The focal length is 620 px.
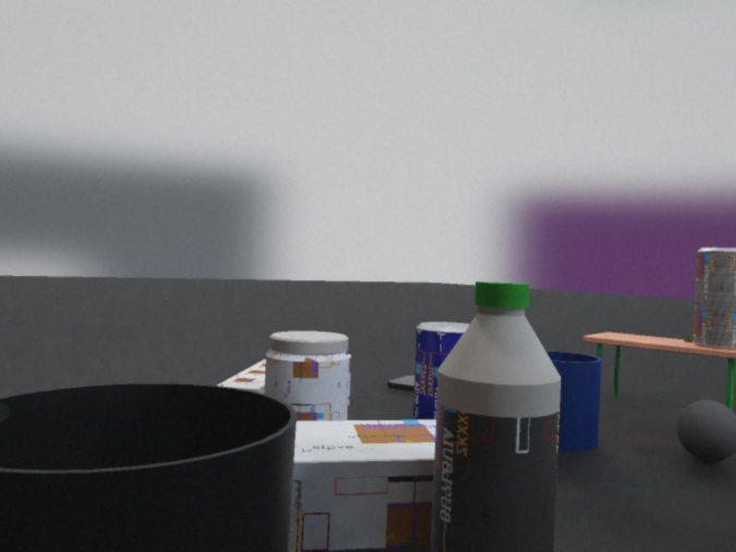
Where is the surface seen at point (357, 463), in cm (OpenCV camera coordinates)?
(-0.6, 11.5, 37.9)

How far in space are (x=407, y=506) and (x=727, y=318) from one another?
532mm

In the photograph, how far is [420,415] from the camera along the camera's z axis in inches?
26.81

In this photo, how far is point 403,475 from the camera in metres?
0.384

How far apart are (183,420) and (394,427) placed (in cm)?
15.1

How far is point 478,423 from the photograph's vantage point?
1.042 feet

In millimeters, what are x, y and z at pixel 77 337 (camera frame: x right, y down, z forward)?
(-596, 128, 1302)

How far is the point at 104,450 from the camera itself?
0.386 meters

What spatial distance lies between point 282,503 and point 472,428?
102 mm

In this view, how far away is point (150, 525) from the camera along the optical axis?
24.1cm

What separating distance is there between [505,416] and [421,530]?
119 millimetres

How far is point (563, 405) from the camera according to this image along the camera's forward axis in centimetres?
60.0

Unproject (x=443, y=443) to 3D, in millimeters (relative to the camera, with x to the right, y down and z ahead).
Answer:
(41, 91, 335)

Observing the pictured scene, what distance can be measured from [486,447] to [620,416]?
0.508m

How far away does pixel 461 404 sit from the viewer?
32.4cm

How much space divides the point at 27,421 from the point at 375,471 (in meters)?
0.201

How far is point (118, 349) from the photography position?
115.7 centimetres

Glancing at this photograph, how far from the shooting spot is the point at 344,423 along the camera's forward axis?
46.6 centimetres
